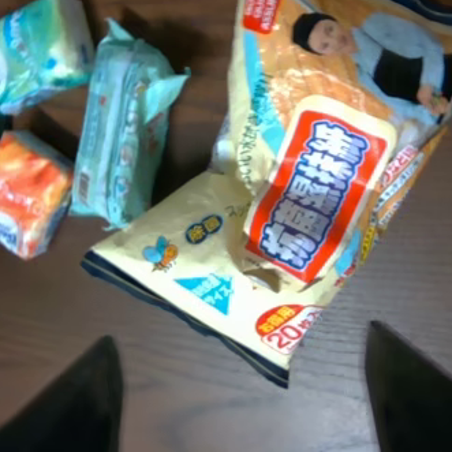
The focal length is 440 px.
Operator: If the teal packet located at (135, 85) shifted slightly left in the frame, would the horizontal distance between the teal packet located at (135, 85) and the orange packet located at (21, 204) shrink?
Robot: yes
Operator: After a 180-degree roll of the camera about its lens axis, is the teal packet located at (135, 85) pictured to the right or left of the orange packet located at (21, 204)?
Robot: left
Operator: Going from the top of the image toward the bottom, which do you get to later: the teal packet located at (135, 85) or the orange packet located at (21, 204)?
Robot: the orange packet
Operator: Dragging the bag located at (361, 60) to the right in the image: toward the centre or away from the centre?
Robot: away from the centre
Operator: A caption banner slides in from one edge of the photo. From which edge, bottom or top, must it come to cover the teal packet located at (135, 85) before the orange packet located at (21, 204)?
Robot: top
